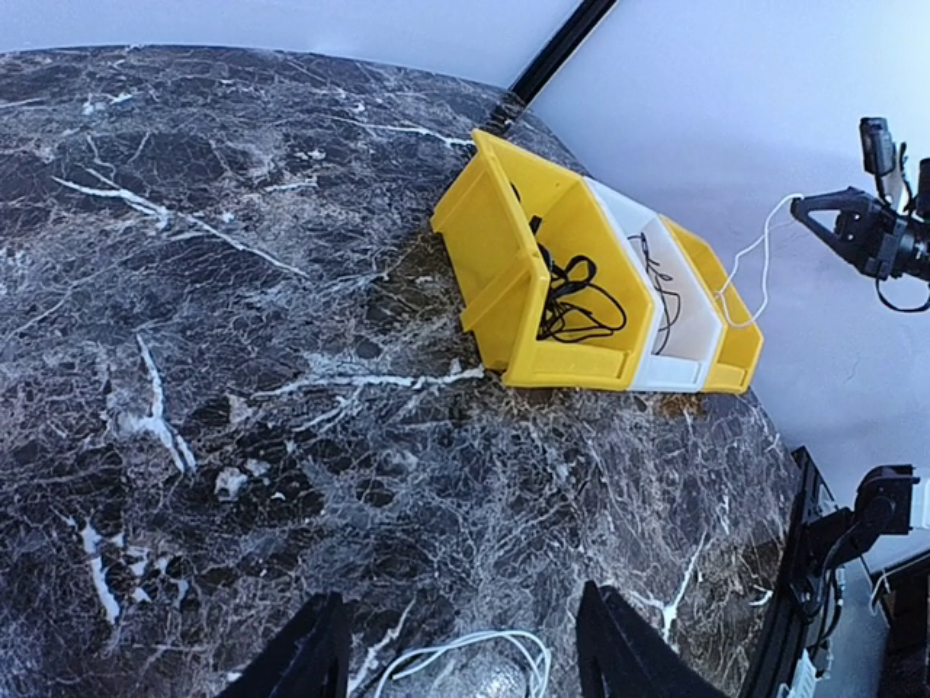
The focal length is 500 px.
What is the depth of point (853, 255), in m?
0.357
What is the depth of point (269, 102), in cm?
35.3
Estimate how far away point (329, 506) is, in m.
0.215
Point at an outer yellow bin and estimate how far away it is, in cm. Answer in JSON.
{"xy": [483, 218], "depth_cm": 32.6}
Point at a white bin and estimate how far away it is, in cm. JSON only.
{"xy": [679, 370], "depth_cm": 38.7}
